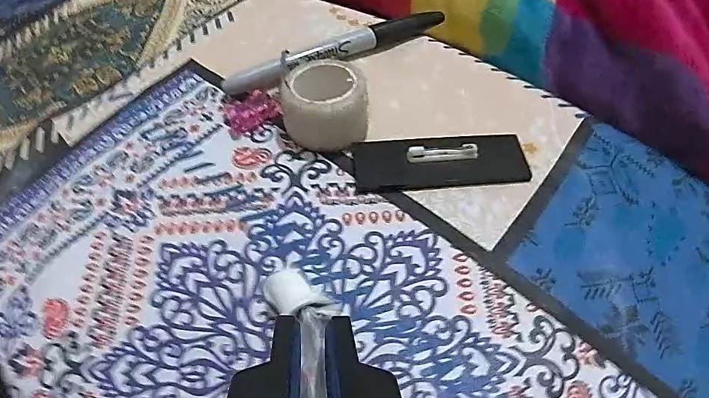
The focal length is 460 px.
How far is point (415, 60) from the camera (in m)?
0.226
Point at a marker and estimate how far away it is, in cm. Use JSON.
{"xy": [385, 35], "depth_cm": 23.0}
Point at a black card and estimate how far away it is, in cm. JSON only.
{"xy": [464, 160], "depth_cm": 18.2}
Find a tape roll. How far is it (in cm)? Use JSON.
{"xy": [323, 96], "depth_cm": 19.0}
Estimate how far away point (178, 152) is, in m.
0.208
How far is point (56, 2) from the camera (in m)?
0.342
